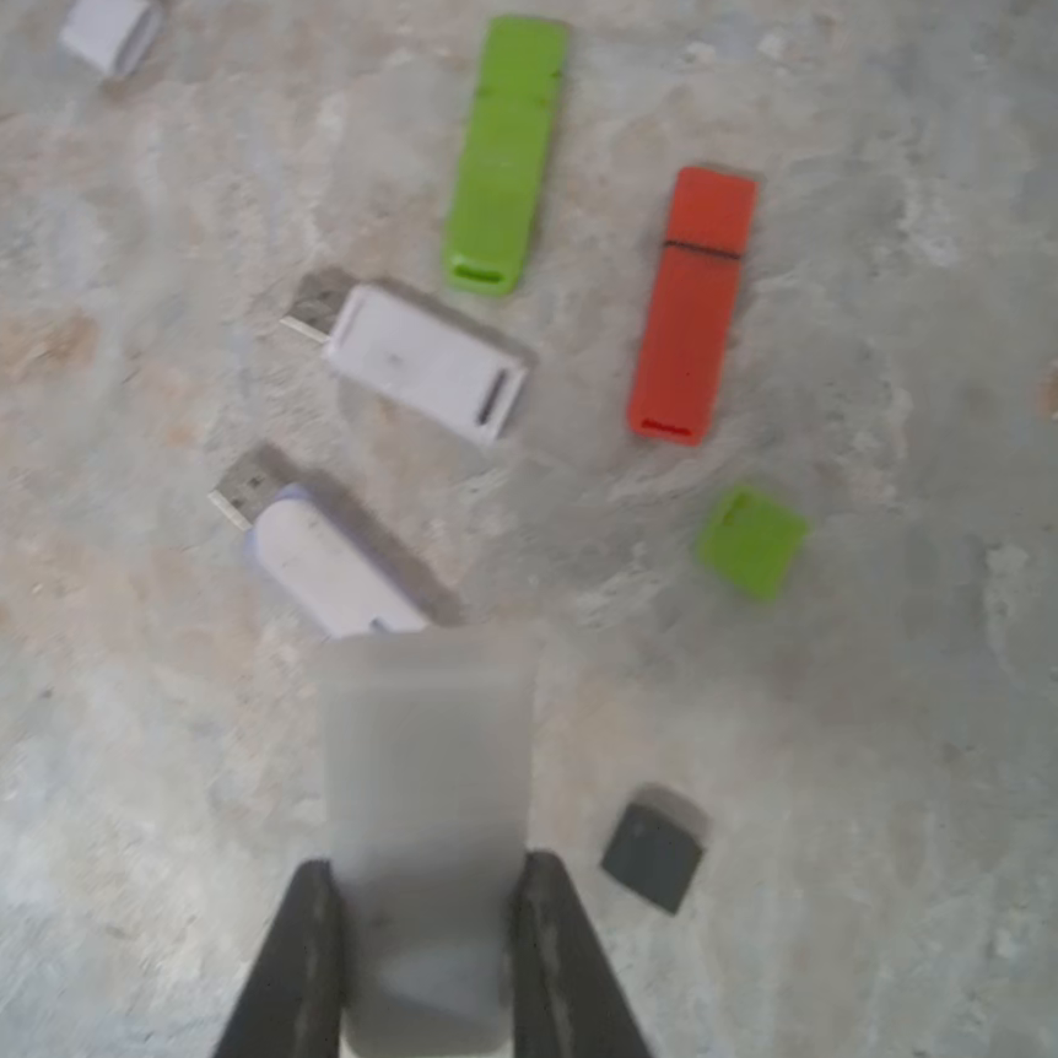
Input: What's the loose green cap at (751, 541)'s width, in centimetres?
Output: 1.9 cm
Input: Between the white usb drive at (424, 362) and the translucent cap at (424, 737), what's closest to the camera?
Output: the translucent cap
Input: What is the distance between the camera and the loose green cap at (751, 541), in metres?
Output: 0.177 m
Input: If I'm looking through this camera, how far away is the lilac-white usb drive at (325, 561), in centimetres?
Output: 19.0 cm
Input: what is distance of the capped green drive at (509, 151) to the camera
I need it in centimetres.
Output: 18.9 cm
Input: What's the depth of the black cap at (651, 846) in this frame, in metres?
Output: 0.173 m
